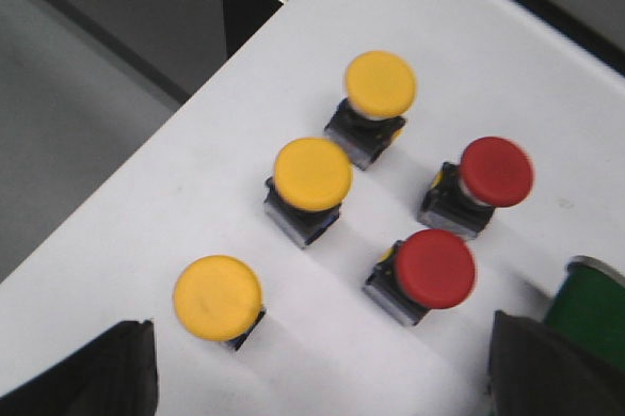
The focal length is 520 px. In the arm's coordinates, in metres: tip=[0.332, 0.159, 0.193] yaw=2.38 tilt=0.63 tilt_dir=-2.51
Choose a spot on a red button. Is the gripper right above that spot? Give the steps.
Red button: at (434, 261)
Where the gripper would land: (269, 376)
Error right in the picture ~ 0.069 m
Error up in the picture ~ 0.054 m
Picture right, in the arm's axes = (cos(yaw), sin(yaw)) = (cos(2.38), sin(2.38)) = (-0.724, 0.690)
Picture up, in the arm's axes = (-sin(yaw), cos(yaw)) = (-0.690, -0.724)
Move = error right * picture right + error up * picture up = 0.069 * (-0.724, 0.690) + 0.054 * (-0.690, -0.724) = (-0.087, 0.009) m
Target = tip + move = (0.332, 0.159) + (-0.087, 0.009) = (0.245, 0.168) m
Length of the move = sqrt((-0.087)**2 + 0.009**2) = 0.087 m
Lined up (within 0.02 m)? 0.087 >= 0.02, so no
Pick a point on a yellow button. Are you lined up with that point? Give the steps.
Yellow button: at (219, 296)
Where the gripper would land: (269, 376)
Error right in the picture ~ -0.028 m
Error up in the picture ~ 0.034 m
Picture right, in the arm's axes = (cos(yaw), sin(yaw)) = (cos(2.38), sin(2.38)) = (-0.724, 0.690)
Picture up, in the arm's axes = (-sin(yaw), cos(yaw)) = (-0.690, -0.724)
Move = error right * picture right + error up * picture up = -0.028 * (-0.724, 0.690) + 0.034 * (-0.690, -0.724) = (-0.003, -0.044) m
Target = tip + move = (0.332, 0.159) + (-0.003, -0.044) = (0.329, 0.115) m
Length of the move = sqrt((-0.003)**2 + (-0.044)**2) = 0.044 m
Lined up (within 0.02 m)? 0.044 >= 0.02, so no
